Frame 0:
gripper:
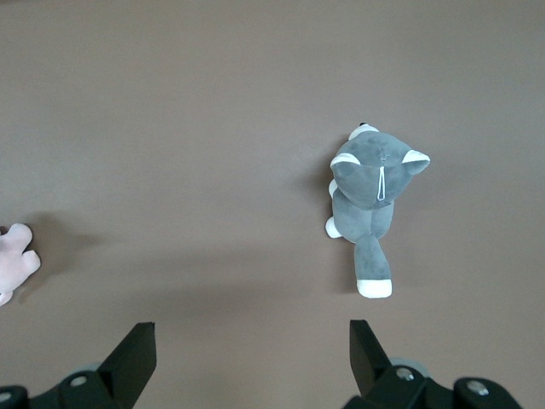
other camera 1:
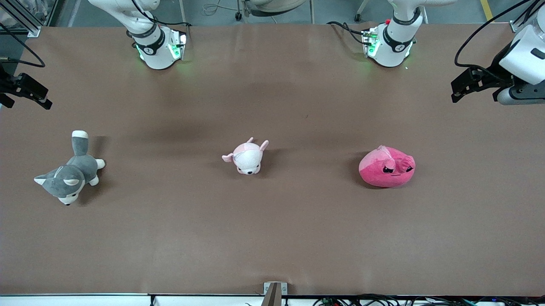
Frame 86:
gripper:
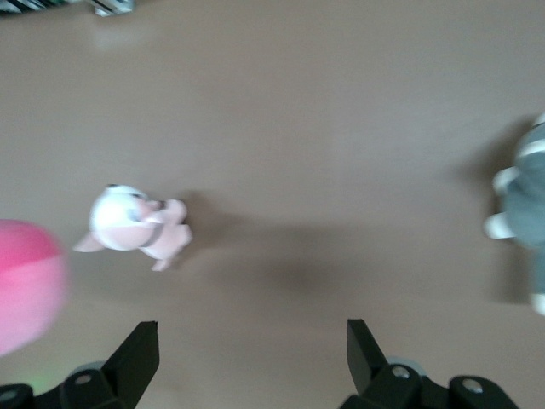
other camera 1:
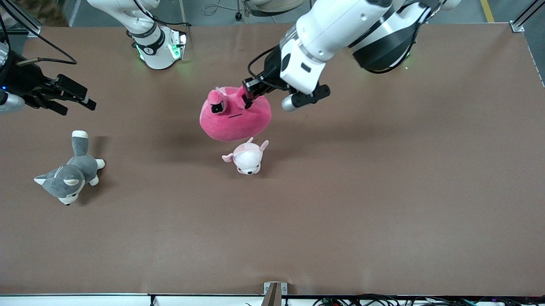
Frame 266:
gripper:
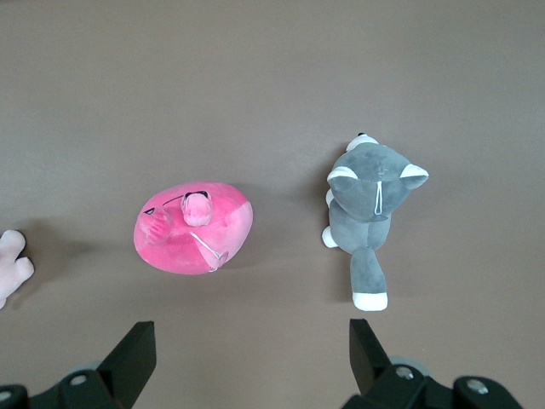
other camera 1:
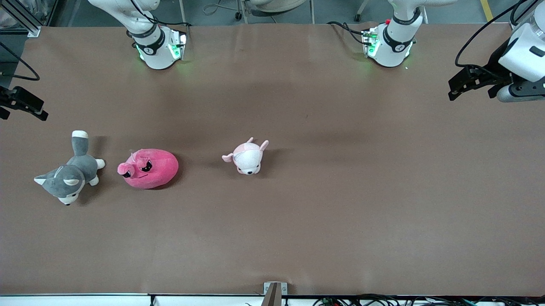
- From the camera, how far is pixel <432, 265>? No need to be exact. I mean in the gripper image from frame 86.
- Approx. 56 cm
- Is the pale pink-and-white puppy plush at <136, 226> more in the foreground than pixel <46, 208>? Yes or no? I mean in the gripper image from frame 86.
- Yes
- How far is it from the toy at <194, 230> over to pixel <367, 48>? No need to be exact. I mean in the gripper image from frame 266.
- Approx. 44 cm
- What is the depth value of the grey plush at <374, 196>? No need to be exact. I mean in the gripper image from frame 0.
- Approx. 48 cm
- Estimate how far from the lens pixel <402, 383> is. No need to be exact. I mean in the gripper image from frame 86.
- Approx. 10 cm
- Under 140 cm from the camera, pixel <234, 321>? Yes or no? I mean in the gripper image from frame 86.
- Yes
